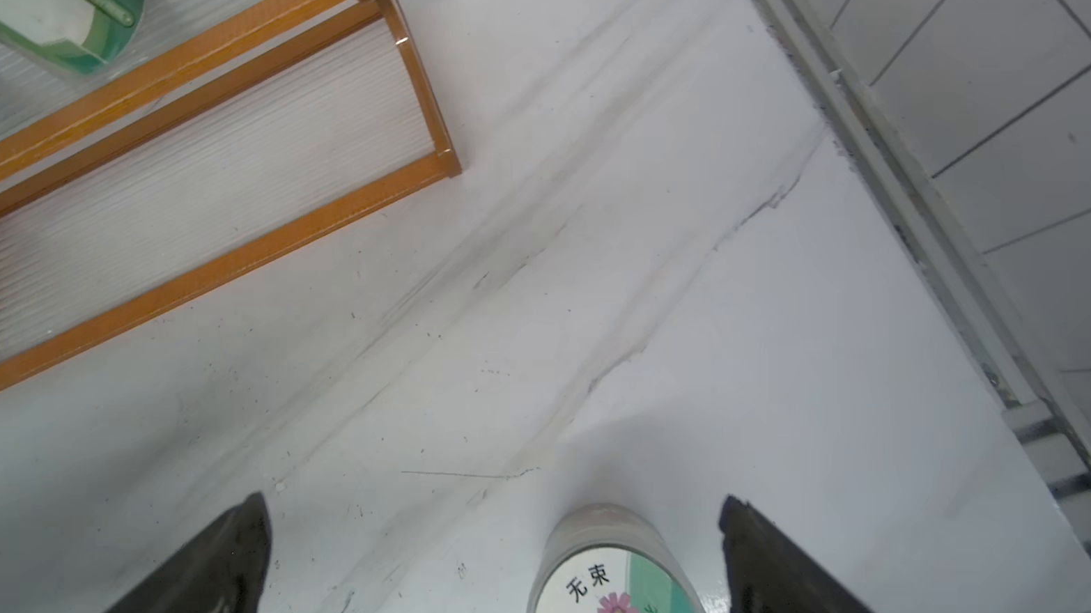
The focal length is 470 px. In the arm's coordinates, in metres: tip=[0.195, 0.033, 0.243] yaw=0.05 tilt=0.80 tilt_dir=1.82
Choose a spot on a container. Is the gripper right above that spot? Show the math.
Container: at (618, 598)
Spot straight below the gripper: (562, 462)
Gap right in the picture ≈ 0.029 m
Gap up in the picture ≈ -0.048 m
Picture right, in the arm's axes = (cos(yaw), sin(yaw)) = (cos(0.05), sin(0.05)) = (0.999, 0.050)
Picture up, in the arm's axes = (-sin(yaw), cos(yaw)) = (-0.050, 0.999)
Move = gap right × picture right + gap up × picture up = 0.029 × (0.999, 0.050) + (-0.048) × (-0.050, 0.999) = (0.031, -0.047) m
Goal = tip + move = (0.195, 0.033) + (0.031, -0.047) = (0.226, -0.014) m
Distance to move = √(0.031² + (-0.047)²) = 0.056 m
Lined up (within 0.02 m)? 0.056 ≥ 0.02, so no
